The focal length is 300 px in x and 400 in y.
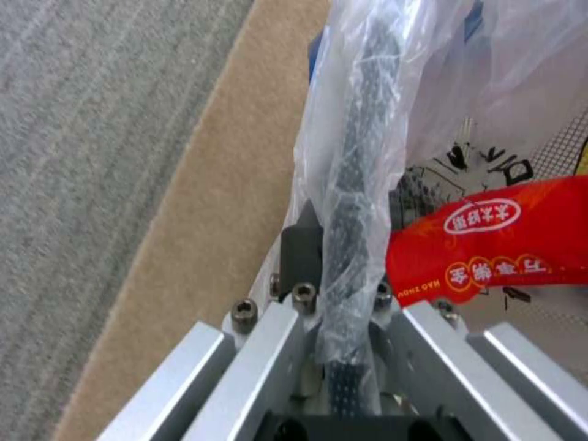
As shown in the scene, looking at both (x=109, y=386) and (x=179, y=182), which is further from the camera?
(x=179, y=182)

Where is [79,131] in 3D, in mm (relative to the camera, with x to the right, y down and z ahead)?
(-293, -94, 405)

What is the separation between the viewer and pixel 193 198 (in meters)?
0.409

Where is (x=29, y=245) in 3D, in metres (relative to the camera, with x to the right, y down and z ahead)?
(-0.324, 0.021, 0.360)

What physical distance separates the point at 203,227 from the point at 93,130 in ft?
0.610

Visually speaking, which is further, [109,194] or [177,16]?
[177,16]

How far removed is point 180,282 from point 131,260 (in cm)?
6.7

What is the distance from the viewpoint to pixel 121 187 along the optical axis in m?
0.399

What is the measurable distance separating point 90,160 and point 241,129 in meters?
0.206

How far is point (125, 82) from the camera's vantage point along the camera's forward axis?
43.5 centimetres

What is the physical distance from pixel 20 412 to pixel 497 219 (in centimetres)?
49.4

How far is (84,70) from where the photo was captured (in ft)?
1.402

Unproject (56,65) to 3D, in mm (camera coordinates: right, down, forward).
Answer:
(-337, -168, 419)

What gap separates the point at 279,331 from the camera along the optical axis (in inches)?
3.26

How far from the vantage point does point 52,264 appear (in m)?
0.362

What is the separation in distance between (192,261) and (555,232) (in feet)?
1.187

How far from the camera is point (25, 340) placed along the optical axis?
0.343 metres

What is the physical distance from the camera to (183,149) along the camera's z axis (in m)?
0.429

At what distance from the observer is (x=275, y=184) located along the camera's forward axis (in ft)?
1.438

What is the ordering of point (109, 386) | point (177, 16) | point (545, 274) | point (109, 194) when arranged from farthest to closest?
1. point (177, 16)
2. point (109, 194)
3. point (109, 386)
4. point (545, 274)

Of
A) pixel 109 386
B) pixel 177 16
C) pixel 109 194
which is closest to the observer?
pixel 109 386

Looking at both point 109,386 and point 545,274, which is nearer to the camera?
point 545,274

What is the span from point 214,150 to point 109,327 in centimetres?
21.8
